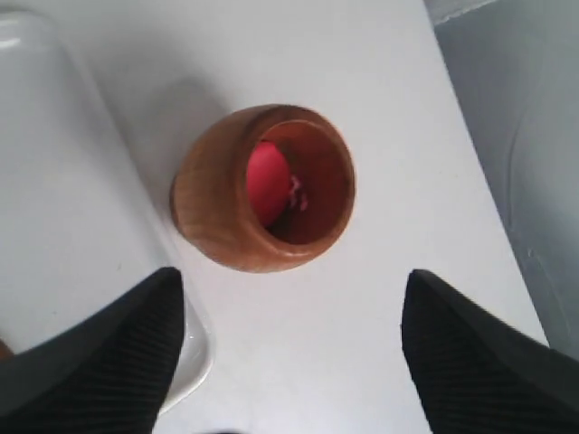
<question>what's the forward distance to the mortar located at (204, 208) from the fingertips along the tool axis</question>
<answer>That'd be 136 mm.</answer>
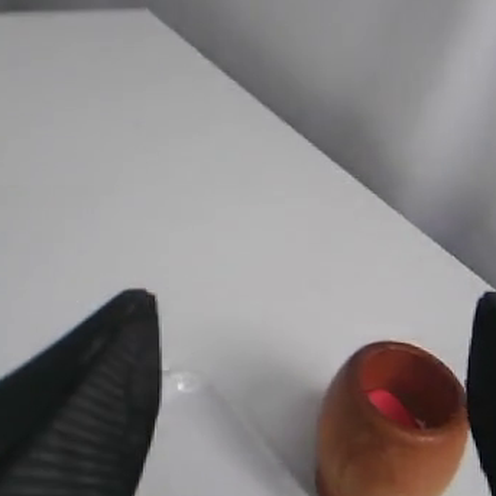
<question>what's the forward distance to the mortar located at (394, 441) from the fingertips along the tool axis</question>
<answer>That'd be 267 mm.</answer>
